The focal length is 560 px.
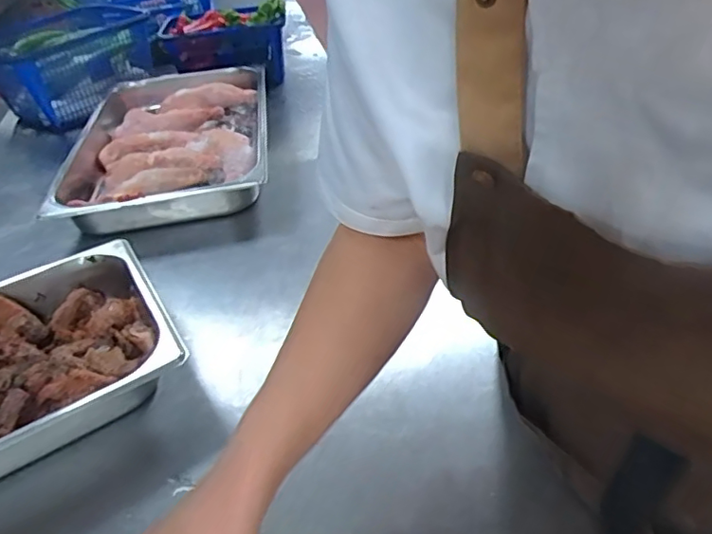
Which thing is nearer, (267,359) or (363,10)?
(363,10)

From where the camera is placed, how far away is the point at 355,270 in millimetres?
379

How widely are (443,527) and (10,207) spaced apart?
866 mm

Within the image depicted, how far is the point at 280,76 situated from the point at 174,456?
92.6 centimetres

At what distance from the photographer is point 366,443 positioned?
52.7 cm

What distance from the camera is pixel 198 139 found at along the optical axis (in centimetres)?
100.6

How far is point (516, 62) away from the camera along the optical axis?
22.8cm

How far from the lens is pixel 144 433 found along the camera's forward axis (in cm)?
59.0

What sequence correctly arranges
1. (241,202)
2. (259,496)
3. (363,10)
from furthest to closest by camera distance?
(241,202) > (259,496) > (363,10)

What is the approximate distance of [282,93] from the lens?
1235 millimetres

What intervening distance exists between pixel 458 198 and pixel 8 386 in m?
0.51

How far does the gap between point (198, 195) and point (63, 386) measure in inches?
13.56

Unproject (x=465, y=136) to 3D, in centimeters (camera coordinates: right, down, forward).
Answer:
(5.1, -6.1, 25.7)

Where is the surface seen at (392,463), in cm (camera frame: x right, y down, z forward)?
(3.4, 17.8, 51.2)

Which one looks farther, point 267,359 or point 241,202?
point 241,202

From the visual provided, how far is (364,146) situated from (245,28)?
991 mm

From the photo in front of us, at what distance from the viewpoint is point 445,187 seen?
0.892 ft

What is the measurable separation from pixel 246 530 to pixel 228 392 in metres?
0.30

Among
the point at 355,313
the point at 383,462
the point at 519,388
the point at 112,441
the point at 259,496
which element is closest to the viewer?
the point at 259,496

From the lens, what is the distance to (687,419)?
0.24m

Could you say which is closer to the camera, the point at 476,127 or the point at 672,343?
the point at 672,343

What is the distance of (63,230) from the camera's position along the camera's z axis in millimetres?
896

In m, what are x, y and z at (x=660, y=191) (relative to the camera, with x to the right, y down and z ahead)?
(0.113, -0.028, 0.200)
